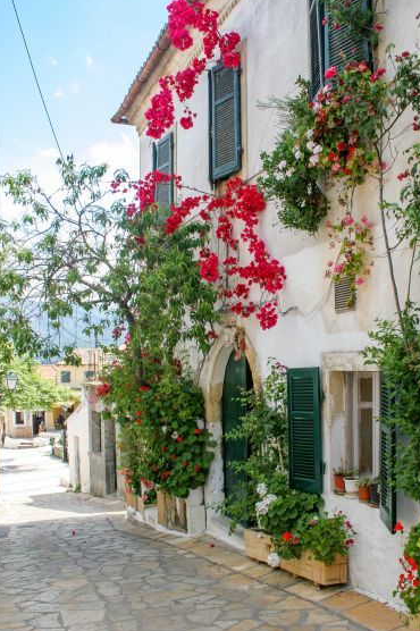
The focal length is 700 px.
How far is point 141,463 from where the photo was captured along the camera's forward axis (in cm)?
1137

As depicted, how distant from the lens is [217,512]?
10.2m

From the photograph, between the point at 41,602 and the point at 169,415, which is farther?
the point at 169,415

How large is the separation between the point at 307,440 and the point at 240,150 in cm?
403

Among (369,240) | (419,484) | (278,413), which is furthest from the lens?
(278,413)

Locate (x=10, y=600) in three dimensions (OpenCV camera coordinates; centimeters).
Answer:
(-206, 296, 739)

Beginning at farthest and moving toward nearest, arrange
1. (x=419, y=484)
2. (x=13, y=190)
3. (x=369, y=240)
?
1. (x=13, y=190)
2. (x=369, y=240)
3. (x=419, y=484)

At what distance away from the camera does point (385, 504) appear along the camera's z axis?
6.02 meters

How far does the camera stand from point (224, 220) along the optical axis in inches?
371

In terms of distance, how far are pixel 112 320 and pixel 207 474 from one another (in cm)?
277

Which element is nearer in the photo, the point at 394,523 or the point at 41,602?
the point at 394,523

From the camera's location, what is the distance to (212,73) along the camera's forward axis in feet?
32.9

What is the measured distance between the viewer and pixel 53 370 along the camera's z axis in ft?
232

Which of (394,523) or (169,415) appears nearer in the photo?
(394,523)

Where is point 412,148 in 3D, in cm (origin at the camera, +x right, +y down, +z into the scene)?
(168, -139, 574)

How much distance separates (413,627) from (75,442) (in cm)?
2118

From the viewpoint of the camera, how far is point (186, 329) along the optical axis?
10788 millimetres

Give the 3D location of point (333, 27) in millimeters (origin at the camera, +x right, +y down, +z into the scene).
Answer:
(1183, -2764, 6652)

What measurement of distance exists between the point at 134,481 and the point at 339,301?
6.94 m

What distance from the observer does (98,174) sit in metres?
10.5

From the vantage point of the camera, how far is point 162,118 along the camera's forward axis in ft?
33.8

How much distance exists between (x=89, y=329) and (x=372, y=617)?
6.12 metres

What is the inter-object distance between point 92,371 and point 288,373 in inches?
695
